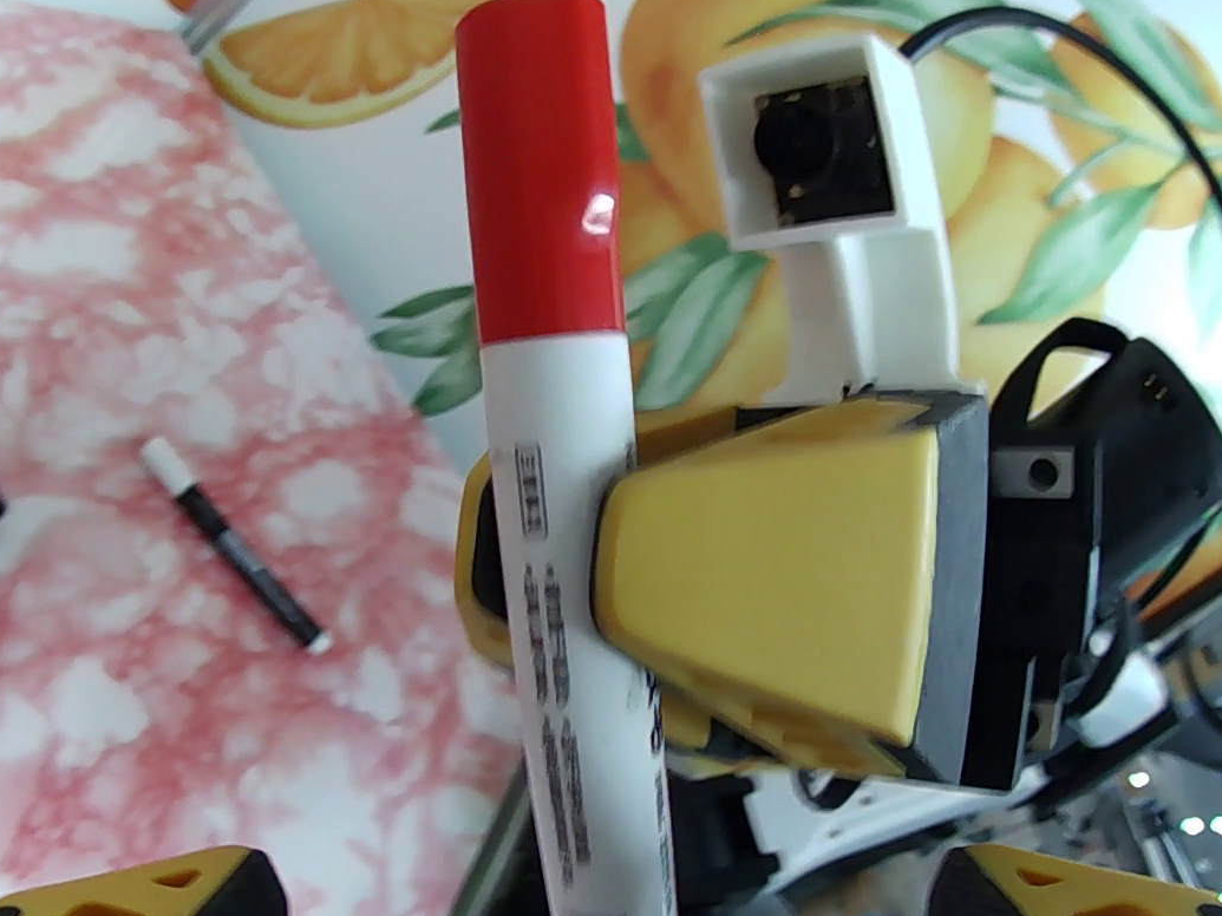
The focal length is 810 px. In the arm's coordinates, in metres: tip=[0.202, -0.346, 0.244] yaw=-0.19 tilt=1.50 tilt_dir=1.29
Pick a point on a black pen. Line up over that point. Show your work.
Black pen: pixel (159, 457)
Spot straight below the gripper: (560, 877)
Error right in the image ≈ -0.051 m
Error up in the image ≈ 0.267 m
Image right, in the arm's axes = (cos(yaw), sin(yaw)) = (cos(-0.19), sin(-0.19)) = (0.982, -0.189)
Image up, in the arm's axes = (-sin(yaw), cos(yaw)) = (0.189, 0.982)
Move = error right × image right + error up × image up = -0.051 × (0.982, -0.189) + 0.267 × (0.189, 0.982) = (0.000, 0.272) m
New position = tip + move = (0.202, -0.346) + (0.000, 0.272) = (0.202, -0.074) m
Distance to move = √(0.000² + 0.272²) = 0.272 m
Lined up before the move (within 0.02 m)? 0.272 ≥ 0.02, so no
